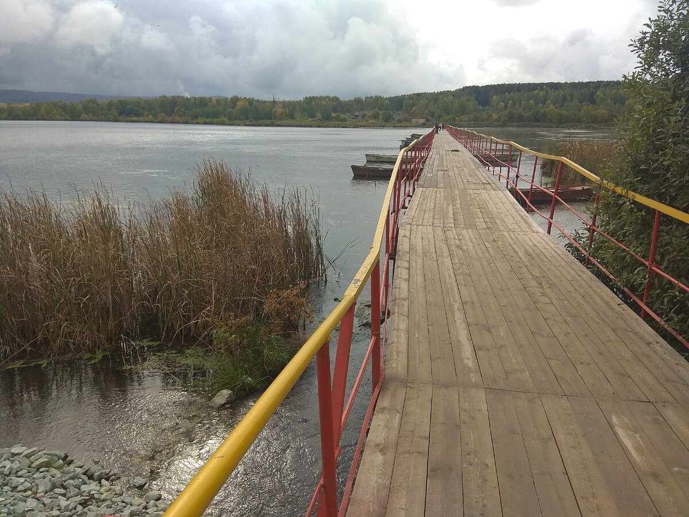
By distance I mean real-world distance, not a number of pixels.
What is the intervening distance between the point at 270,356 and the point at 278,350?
15cm

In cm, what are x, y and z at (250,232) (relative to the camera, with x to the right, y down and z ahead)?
(-154, -43, 795)

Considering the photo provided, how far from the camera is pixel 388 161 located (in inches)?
1150

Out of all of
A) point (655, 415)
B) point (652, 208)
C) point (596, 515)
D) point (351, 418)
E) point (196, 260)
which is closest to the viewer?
point (596, 515)

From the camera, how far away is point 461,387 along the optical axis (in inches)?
115

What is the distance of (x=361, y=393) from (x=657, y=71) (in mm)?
4561

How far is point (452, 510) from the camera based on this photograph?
78.4 inches

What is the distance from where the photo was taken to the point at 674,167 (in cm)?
404

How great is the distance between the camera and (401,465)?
88.7 inches

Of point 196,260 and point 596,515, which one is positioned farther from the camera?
point 196,260

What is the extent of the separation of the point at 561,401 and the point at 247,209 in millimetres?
6837

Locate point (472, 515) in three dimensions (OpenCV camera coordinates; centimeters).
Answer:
(52, 104, 197)

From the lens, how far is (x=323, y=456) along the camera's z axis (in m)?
1.52

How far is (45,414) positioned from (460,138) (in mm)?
31010

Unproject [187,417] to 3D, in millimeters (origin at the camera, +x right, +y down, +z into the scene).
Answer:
(-1773, 1793, 5488)

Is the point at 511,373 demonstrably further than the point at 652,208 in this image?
No

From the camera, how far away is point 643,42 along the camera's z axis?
4445 millimetres

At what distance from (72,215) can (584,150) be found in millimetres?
19442

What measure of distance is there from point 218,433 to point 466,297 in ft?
9.61

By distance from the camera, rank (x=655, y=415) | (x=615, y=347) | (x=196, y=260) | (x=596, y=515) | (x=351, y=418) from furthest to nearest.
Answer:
(x=196, y=260) → (x=351, y=418) → (x=615, y=347) → (x=655, y=415) → (x=596, y=515)

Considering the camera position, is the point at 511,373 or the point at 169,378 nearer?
the point at 511,373

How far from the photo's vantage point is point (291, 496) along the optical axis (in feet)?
14.4

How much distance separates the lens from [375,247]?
266 cm
